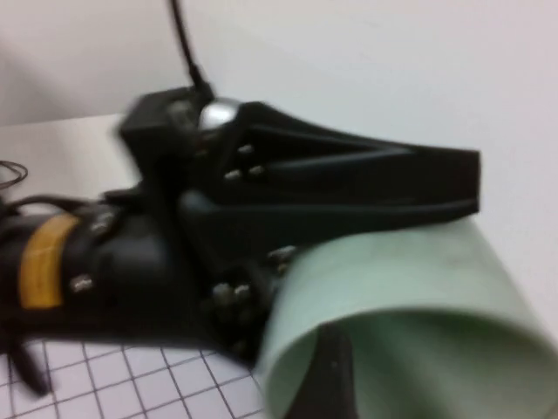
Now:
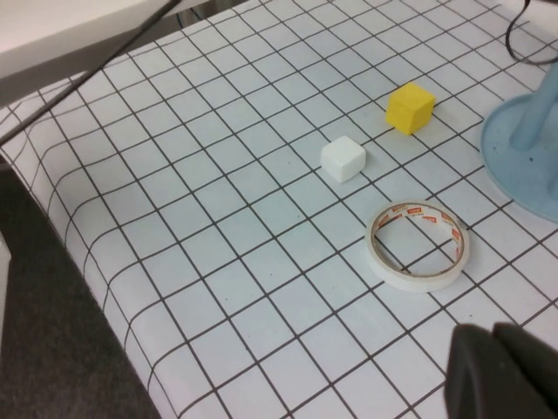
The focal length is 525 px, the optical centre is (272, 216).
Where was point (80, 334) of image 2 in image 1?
out of view
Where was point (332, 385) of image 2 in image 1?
out of view
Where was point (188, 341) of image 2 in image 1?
out of view
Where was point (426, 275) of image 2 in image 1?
out of view
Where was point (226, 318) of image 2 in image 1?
out of view
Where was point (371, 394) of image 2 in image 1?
out of view
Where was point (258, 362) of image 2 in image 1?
out of view
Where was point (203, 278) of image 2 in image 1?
out of view
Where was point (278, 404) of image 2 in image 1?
out of view
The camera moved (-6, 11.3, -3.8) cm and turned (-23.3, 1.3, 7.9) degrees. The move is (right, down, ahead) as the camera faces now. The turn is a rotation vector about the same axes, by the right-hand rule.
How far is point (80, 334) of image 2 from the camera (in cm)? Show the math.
In image 1: out of view, so can't triangulate
Estimated depth: about 125.0 cm
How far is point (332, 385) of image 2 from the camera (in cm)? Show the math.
In image 1: out of view, so can't triangulate
Estimated depth: about 42.0 cm
